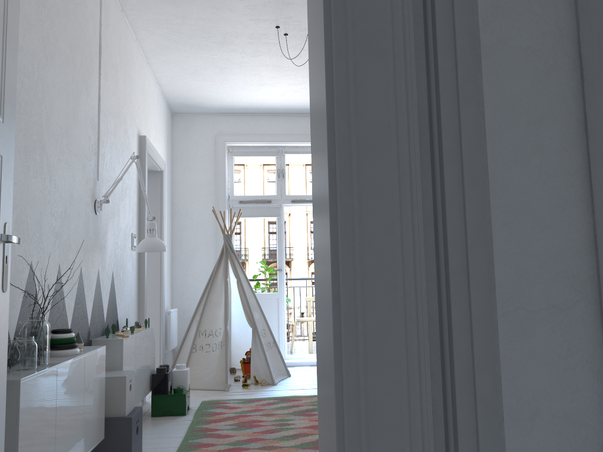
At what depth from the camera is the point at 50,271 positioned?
7.86ft

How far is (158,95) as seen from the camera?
519 cm

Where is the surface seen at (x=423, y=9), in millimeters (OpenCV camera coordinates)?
(176, -317, 751)

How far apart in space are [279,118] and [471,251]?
5.66 metres

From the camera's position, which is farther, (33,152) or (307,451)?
(307,451)

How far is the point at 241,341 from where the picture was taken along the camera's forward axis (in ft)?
18.2

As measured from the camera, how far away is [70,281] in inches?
105

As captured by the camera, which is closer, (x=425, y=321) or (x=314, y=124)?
(x=425, y=321)

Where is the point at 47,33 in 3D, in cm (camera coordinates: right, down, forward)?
(-117, -90, 240)

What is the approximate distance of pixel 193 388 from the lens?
4660 mm

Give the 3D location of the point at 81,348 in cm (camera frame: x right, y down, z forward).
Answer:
(-103, 56, 245)

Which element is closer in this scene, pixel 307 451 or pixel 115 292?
pixel 307 451

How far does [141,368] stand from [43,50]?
205 centimetres

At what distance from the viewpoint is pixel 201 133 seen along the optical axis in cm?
605

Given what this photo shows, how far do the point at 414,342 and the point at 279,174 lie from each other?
18.3 feet

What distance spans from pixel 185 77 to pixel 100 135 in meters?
2.02

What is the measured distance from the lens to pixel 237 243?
240 inches

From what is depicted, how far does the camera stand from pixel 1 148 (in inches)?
59.8

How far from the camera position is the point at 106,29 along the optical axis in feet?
11.1

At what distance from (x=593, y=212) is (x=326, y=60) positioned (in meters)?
0.40

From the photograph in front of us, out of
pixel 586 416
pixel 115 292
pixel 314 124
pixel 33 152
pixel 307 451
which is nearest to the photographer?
pixel 586 416

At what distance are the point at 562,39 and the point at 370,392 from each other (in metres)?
0.53

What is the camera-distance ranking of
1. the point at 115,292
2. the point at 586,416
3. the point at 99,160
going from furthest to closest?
1. the point at 115,292
2. the point at 99,160
3. the point at 586,416
